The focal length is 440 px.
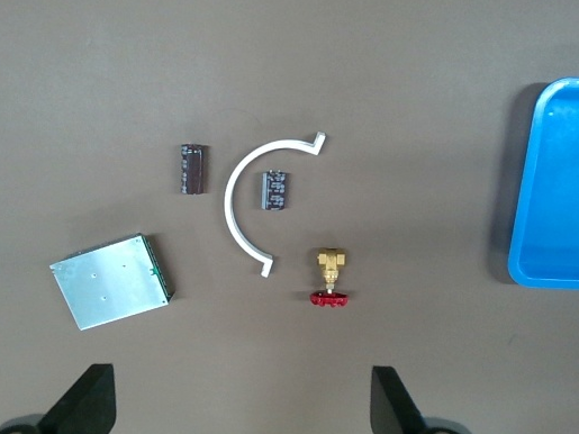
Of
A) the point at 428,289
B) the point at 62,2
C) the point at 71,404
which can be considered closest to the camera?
the point at 71,404

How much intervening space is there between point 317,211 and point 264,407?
12.07 inches

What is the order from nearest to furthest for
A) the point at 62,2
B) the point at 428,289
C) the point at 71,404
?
1. the point at 71,404
2. the point at 62,2
3. the point at 428,289

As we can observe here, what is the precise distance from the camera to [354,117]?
55.9cm

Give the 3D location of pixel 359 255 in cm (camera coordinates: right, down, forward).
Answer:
(9.4, 5.3, 59.8)

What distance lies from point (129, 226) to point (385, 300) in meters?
0.365

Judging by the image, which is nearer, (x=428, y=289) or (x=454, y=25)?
(x=454, y=25)

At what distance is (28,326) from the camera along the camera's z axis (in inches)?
23.79

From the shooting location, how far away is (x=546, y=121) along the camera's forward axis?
56.6 centimetres

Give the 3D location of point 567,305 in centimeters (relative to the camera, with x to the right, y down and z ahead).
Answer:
(39.0, 12.4, 62.3)

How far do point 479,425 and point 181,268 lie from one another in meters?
0.504

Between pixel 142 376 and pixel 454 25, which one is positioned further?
pixel 142 376

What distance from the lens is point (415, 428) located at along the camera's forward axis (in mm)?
115

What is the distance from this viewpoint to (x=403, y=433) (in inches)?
4.53

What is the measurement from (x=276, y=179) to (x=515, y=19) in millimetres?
348

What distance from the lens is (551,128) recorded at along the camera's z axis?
1.864 feet

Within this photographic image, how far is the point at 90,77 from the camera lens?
0.537m

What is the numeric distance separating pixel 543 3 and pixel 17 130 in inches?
26.50

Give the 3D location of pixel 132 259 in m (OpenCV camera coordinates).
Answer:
(-0.203, 0.054, 0.550)

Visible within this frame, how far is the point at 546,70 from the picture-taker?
555 millimetres

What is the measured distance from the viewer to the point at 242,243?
56.5cm

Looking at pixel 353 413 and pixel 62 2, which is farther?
pixel 353 413

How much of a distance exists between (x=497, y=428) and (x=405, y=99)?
510mm
